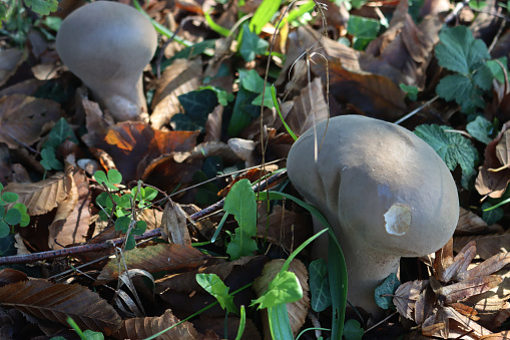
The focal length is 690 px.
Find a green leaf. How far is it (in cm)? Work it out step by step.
Pixel: (243, 219)
Opposite edges: (241, 180), (241, 256)
Apparent span = 256 − 180 = 76 px
True span ≈ 4.0 cm
Distance = focal length × true span / apparent span = 690 × 4.0 / 76 = 36.3 cm
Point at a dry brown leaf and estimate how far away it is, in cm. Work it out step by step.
Pixel: (154, 260)
Opposite edges: (101, 271), (208, 256)
Apparent span = √((208 − 101)² + (271 − 256)²) = 108 px
True span ≈ 5.6 cm
Distance = focal length × true span / apparent span = 690 × 5.6 / 108 = 35.8 cm
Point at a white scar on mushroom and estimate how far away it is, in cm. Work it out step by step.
Pixel: (398, 220)
Opposite edges: (396, 235), (400, 205)
Apparent span = √((400 − 396)² + (235 − 205)²) = 30 px
True span ≈ 1.4 cm
Distance = focal length × true span / apparent span = 690 × 1.4 / 30 = 32.2 cm
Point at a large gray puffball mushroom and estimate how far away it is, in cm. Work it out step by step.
Pixel: (375, 198)
Opposite edges: (333, 119), (407, 256)
Apparent span = √((407 − 333)² + (256 − 119)²) = 156 px
True span ≈ 7.3 cm
Distance = focal length × true span / apparent span = 690 × 7.3 / 156 = 32.3 cm
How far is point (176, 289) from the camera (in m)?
0.355
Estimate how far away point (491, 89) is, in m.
0.468
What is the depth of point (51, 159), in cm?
45.2
